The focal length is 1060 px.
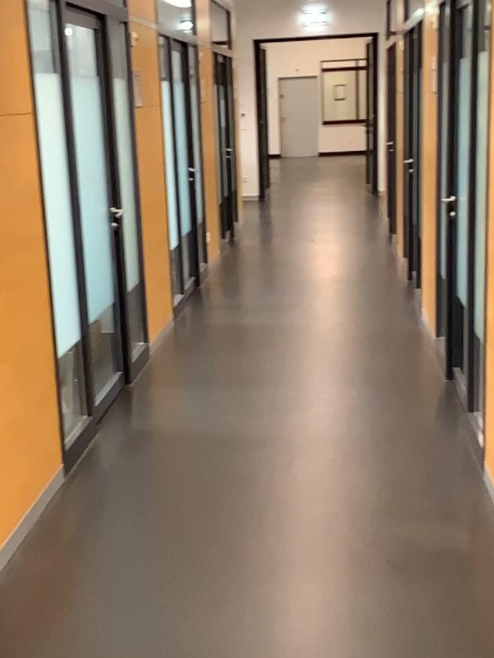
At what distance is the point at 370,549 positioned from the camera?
3802 mm

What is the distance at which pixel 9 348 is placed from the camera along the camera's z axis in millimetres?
4011

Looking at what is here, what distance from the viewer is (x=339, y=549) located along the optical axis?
381 cm

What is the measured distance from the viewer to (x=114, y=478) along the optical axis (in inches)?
181

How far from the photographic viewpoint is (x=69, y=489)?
448cm

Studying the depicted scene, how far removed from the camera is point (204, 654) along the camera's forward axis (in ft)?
10.3

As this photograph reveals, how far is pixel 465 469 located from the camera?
4.56 metres

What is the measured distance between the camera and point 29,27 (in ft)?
14.8
